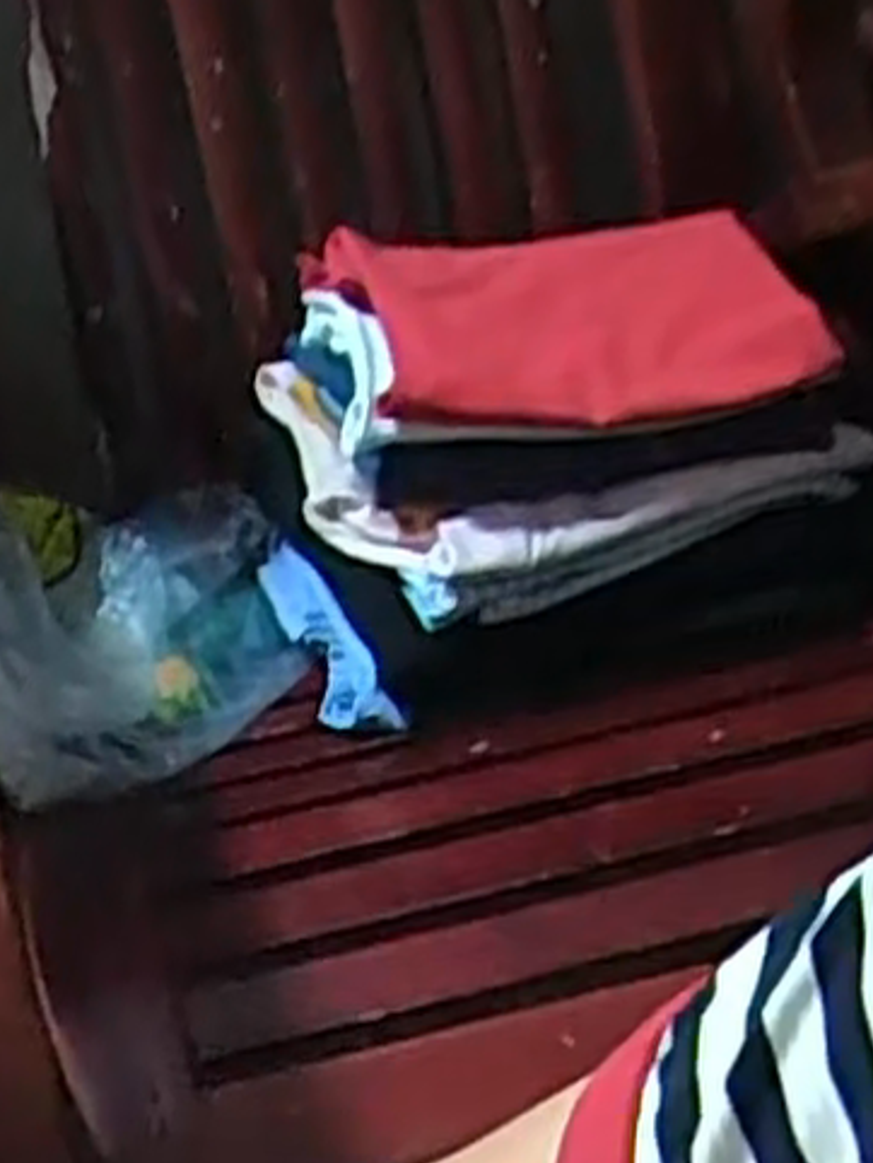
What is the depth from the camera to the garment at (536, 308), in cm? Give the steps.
Edges: (306, 288), (779, 267)
Actual size across the view ~ 24.8 cm
Apparent size = sqrt((779 - 306)**2 + (288 - 267)**2) = 473 px
Focal length ~ 1760 px
Depth = focal length * actual size / apparent size = 1760 * 24.8 / 473 = 92.3 cm
